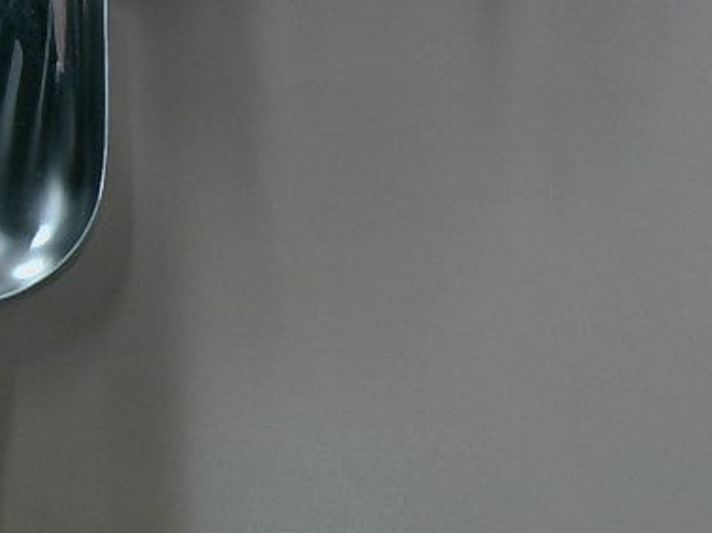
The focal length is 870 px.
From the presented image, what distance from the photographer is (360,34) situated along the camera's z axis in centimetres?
36.9

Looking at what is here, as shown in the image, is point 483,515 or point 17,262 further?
point 483,515

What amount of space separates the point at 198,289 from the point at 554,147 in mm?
164

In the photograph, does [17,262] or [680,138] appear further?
[680,138]

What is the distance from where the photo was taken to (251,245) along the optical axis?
374 millimetres

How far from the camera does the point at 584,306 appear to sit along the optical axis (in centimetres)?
37.7

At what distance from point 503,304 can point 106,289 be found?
0.556ft

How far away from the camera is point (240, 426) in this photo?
0.38m

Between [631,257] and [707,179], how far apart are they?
1.87 inches

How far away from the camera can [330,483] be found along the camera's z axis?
0.38m

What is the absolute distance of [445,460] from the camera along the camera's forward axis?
38.1 centimetres

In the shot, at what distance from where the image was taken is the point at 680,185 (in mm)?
373

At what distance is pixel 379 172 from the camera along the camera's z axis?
37.2 centimetres

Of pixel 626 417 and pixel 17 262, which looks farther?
pixel 626 417

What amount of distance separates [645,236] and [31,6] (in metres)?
0.27

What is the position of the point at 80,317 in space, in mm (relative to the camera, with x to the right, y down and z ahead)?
(-116, 21, 376)

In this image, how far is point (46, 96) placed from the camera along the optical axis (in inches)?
13.81

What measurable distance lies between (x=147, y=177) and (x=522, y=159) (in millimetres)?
160

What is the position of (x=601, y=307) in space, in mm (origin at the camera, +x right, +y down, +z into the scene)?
(108, 18, 377)

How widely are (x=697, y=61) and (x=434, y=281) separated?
150 mm

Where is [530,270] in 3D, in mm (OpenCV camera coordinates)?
(76, 2, 375)
